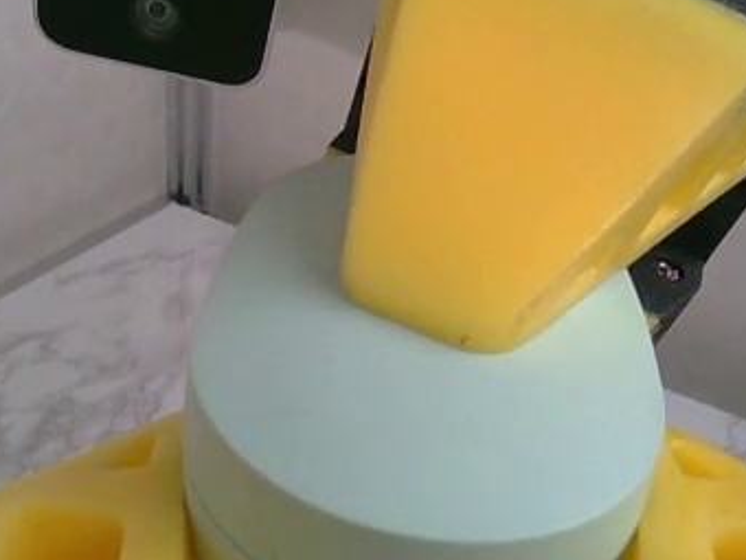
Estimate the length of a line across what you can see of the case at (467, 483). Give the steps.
Actual span ≈ 3.5 cm
Opposite edges: (191, 366), (624, 550)
Span in pixels = √((624 − 191)² + (550 − 366)²) = 470 px
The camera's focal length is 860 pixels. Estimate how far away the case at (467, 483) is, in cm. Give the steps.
Depth = focal length × actual span ÷ span in pixels = 860 × 3.5 ÷ 470 = 6.4 cm
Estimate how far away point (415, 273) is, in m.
0.07
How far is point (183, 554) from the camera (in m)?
0.06
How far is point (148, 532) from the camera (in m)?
0.06
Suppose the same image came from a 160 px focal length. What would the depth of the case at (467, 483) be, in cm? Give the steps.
Depth = focal length × actual span ÷ span in pixels = 160 × 3.5 ÷ 470 = 1.2 cm
